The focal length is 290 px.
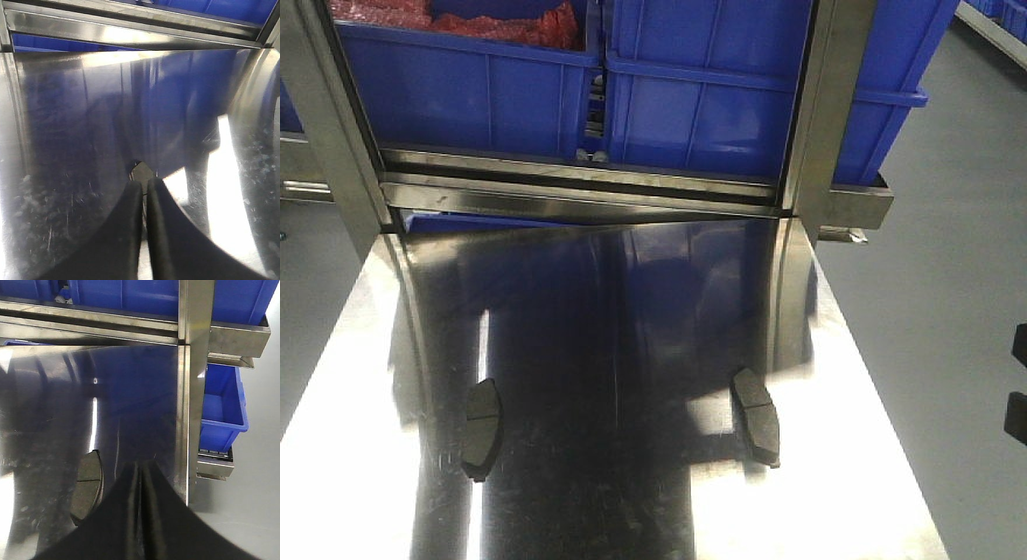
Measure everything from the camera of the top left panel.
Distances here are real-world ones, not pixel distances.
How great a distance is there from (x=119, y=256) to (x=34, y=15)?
0.538m

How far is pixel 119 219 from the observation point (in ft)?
0.281

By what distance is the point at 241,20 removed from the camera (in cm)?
70.4

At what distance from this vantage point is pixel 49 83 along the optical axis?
0.492 m

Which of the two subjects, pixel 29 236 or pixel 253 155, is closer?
pixel 29 236

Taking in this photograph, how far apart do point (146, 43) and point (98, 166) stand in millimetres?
331

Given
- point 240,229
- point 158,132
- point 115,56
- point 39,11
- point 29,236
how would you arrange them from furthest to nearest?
point 115,56 → point 39,11 → point 158,132 → point 240,229 → point 29,236

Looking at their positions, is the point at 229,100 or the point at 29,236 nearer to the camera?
the point at 29,236

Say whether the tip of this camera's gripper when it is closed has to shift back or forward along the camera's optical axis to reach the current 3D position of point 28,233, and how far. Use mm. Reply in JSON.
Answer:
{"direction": "forward", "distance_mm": 213}

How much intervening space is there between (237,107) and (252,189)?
172mm

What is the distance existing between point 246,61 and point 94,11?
0.346 m

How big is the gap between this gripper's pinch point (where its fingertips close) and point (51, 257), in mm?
246

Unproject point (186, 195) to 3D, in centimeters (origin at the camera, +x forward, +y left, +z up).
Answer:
(39.8, -6.4, -7.6)

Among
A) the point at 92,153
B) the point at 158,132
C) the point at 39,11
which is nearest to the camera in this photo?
the point at 92,153

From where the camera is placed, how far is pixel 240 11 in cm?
70.6

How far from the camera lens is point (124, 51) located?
1.914ft

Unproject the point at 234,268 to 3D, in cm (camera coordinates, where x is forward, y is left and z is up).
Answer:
(6.2, -2.0, -2.7)

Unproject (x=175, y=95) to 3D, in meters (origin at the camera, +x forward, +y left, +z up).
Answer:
(0.522, -0.066, 0.081)

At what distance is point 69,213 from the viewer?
1.169ft

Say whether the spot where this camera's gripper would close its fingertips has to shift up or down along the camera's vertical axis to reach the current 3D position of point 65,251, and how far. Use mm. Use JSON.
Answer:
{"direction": "down", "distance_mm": 99}

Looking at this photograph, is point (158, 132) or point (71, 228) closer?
point (71, 228)

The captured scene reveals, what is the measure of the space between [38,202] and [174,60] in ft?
1.274

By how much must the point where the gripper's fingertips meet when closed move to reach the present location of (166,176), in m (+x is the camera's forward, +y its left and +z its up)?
(0.290, -0.036, -0.027)

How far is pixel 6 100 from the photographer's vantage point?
45.4 centimetres

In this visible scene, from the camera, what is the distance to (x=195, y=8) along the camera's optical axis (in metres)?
0.671

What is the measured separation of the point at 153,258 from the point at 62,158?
1.066 feet

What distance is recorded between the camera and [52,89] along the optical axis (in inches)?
19.10
